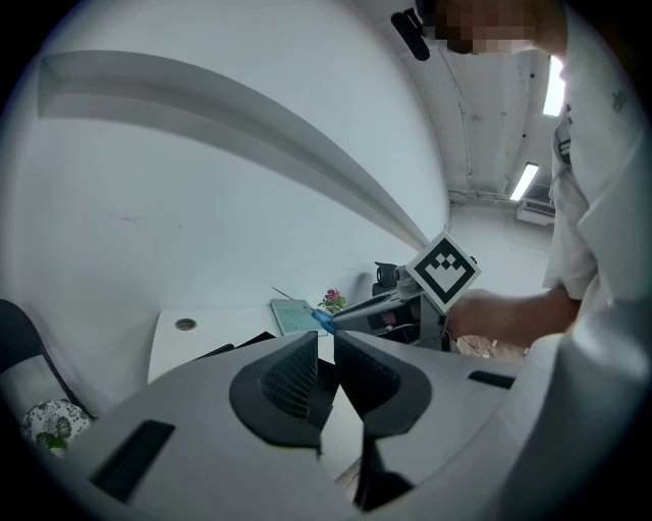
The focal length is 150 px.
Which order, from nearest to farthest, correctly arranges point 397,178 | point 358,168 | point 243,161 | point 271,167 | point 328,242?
point 243,161
point 271,167
point 358,168
point 328,242
point 397,178

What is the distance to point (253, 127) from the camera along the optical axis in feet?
1.44

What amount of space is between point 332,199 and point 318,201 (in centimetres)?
9.9

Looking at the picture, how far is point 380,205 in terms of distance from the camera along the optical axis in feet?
3.70

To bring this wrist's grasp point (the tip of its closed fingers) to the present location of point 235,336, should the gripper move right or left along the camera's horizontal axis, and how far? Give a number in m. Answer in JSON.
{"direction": "left", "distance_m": 0.287}

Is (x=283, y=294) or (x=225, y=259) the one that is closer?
(x=225, y=259)

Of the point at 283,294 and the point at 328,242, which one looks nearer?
the point at 283,294

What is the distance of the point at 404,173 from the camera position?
3.353 feet

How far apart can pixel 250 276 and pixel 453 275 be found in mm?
628

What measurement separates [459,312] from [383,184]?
2.755ft

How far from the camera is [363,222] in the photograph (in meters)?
1.02

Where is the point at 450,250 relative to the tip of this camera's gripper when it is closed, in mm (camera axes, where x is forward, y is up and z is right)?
(27, 61, 123)

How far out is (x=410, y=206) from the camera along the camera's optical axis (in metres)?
1.18

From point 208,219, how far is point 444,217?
4.15 meters

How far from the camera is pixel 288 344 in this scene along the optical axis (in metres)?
0.09

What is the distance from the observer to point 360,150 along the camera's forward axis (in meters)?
0.62

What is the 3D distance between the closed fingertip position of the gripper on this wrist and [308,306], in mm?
605

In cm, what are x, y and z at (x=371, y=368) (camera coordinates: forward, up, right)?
(7.2, -6.1, 2.5)

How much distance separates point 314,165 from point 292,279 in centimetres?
55.5

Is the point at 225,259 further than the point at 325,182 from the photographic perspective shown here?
No

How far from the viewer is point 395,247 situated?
1.51m

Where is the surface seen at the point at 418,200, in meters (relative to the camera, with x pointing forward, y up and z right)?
(1.335, 0.566, 0.903)

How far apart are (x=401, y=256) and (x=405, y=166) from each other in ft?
3.32

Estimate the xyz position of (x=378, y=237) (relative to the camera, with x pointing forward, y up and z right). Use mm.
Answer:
(1217, 169, 426)

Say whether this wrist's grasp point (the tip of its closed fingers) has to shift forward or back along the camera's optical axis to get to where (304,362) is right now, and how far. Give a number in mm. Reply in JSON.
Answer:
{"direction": "back", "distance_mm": 20}

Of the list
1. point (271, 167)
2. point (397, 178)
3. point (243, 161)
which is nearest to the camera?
point (243, 161)

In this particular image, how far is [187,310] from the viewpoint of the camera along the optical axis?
422 millimetres
